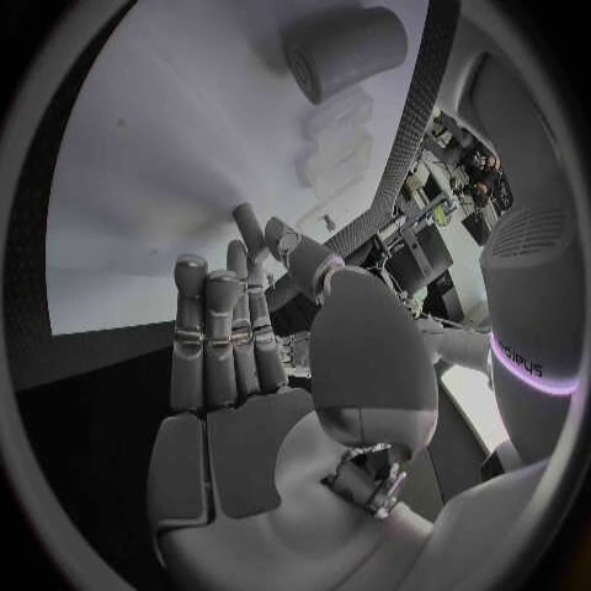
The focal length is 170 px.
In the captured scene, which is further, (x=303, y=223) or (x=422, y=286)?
(x=422, y=286)

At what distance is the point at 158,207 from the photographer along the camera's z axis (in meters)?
0.08

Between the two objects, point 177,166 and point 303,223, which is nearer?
point 177,166

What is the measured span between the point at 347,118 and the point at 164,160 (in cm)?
12.9

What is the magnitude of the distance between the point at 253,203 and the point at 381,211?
43.2 centimetres

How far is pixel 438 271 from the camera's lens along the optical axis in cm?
98.8

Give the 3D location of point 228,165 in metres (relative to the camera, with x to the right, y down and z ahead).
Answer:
(-0.043, -0.071, 0.095)

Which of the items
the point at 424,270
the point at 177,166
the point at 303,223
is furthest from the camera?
the point at 424,270

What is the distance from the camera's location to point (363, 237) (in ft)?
1.93

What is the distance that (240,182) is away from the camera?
0.12m

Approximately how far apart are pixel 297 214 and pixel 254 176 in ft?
0.30

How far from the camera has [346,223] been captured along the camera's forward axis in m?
0.33

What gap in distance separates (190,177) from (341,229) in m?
0.34

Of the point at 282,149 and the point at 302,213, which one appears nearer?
the point at 282,149

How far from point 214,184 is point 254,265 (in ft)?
0.19

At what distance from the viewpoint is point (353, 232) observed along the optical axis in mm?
450

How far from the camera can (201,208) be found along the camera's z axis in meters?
0.11

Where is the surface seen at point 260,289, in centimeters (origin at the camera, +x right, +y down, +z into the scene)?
(-2.3, -0.3, 12.3)

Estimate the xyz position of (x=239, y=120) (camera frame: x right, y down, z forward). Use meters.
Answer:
(-0.031, -0.083, 0.074)

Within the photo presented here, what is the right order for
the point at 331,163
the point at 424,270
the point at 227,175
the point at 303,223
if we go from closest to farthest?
the point at 227,175 < the point at 331,163 < the point at 303,223 < the point at 424,270

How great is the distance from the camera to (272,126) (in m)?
0.09

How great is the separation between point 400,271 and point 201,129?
141.6 cm

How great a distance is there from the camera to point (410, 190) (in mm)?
1031
